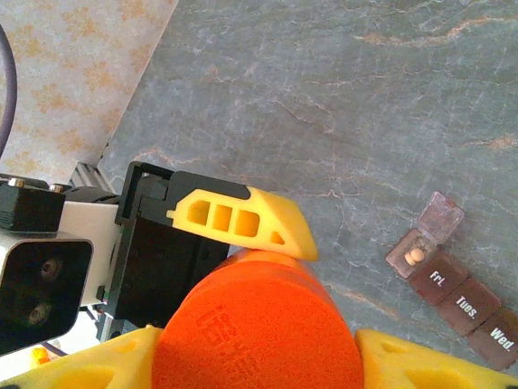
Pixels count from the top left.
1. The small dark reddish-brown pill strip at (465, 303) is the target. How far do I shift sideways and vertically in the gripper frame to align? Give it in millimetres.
153 millimeters to the right; 102 millimeters down
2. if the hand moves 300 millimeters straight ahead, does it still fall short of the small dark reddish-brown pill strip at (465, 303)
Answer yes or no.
no
